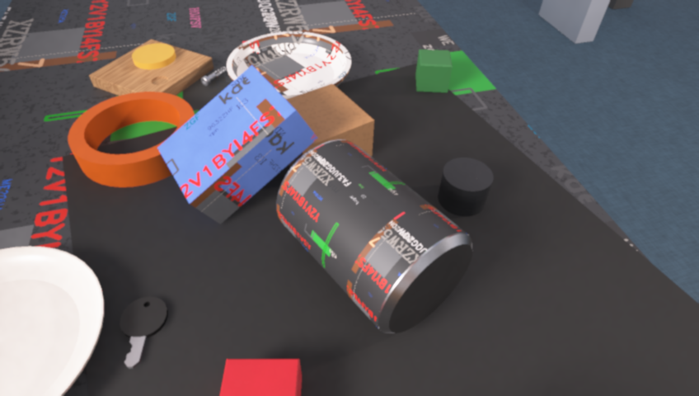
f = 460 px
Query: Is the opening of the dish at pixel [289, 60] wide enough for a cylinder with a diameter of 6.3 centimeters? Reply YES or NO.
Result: YES.
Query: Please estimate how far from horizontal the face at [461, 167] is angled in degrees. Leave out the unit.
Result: 0
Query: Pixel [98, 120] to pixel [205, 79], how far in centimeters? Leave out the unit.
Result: 11.1
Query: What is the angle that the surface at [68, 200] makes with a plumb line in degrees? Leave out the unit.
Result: 86
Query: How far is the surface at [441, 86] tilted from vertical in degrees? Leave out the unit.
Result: 0
